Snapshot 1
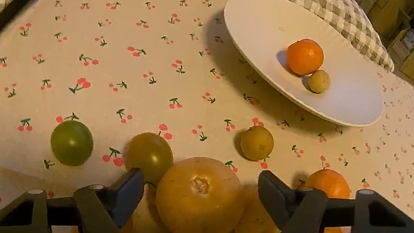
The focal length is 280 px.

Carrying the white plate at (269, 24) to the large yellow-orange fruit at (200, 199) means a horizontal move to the left in the frame.
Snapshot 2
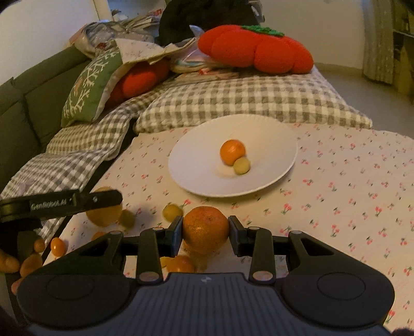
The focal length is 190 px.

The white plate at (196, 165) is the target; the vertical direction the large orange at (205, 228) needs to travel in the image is up.
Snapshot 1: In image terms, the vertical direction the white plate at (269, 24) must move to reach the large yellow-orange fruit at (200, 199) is down.
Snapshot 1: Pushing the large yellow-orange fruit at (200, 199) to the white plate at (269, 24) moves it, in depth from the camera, farther
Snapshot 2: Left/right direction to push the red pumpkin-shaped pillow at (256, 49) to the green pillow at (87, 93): left.
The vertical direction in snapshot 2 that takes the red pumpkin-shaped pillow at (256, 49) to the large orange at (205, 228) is down.
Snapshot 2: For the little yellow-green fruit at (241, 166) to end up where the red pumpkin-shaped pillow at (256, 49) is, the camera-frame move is 74 millimetres to the right, 313 millimetres up and 114 millimetres forward.
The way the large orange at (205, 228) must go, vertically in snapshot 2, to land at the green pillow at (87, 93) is up.
